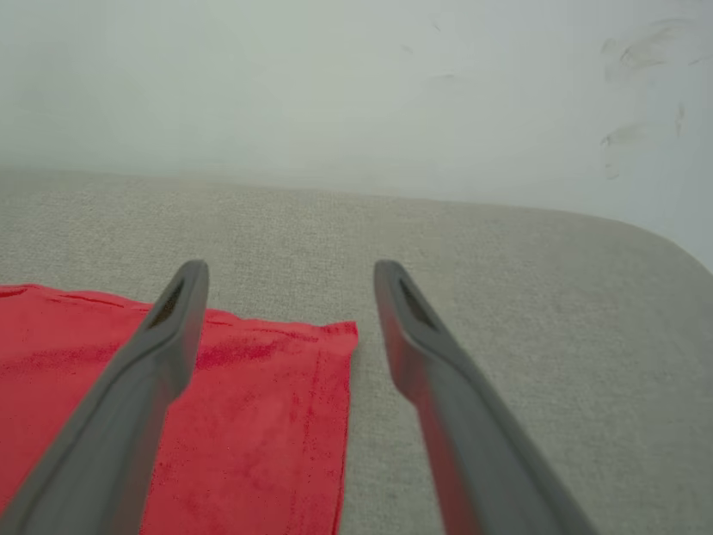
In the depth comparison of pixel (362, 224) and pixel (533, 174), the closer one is pixel (362, 224).
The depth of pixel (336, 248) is 313 mm.
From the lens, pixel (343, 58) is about 461 mm away.
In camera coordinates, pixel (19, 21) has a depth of 418 mm.
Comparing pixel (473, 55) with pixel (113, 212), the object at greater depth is pixel (473, 55).
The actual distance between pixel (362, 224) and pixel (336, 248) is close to 44 mm.
